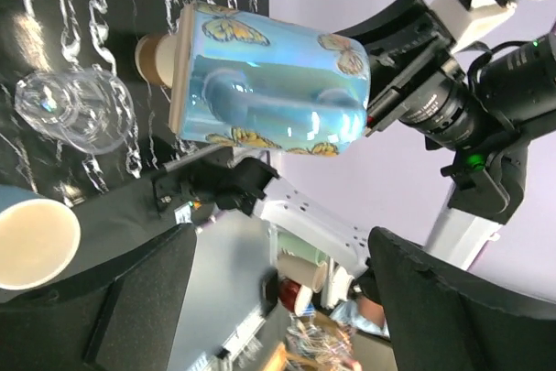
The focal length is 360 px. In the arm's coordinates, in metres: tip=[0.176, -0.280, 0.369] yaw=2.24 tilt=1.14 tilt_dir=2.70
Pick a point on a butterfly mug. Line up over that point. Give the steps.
Butterfly mug: at (261, 81)
Going straight down, the gripper lands: left of the image
Error right in the image ≈ 0.051 m
Error up in the image ≈ 0.048 m
Image right, in the arm's axes = (cos(yaw), sin(yaw)) = (cos(2.24), sin(2.24)) = (-0.620, 0.784)
Image up, in the arm's axes = (-sin(yaw), cos(yaw)) = (-0.784, -0.620)
Move = error right · image right + error up · image up = 0.051 · (-0.620, 0.784) + 0.048 · (-0.784, -0.620) = (-0.069, 0.010) m
Goal = tip + move = (0.176, -0.280) + (-0.069, 0.010) = (0.107, -0.270) m
Distance to move = √((-0.069)² + 0.010²) = 0.070 m
Lined up to begin with (within 0.02 m)? 0.070 ≥ 0.02, so no
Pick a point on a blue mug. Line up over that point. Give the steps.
Blue mug: at (35, 229)
Going straight down, the gripper lands: left of the image
Error right in the image ≈ 0.019 m
Error up in the image ≈ -0.095 m
Image right, in the arm's axes = (cos(yaw), sin(yaw)) = (cos(2.24), sin(2.24)) = (-0.620, 0.784)
Image up, in the arm's axes = (-sin(yaw), cos(yaw)) = (-0.784, -0.620)
Move = error right · image right + error up · image up = 0.019 · (-0.620, 0.784) + (-0.095) · (-0.784, -0.620) = (0.063, 0.074) m
Goal = tip + move = (0.176, -0.280) + (0.063, 0.074) = (0.239, -0.206) m
Distance to move = √(0.063² + 0.074²) = 0.097 m
Lined up to begin with (within 0.02 m)? 0.097 ≥ 0.02, so no
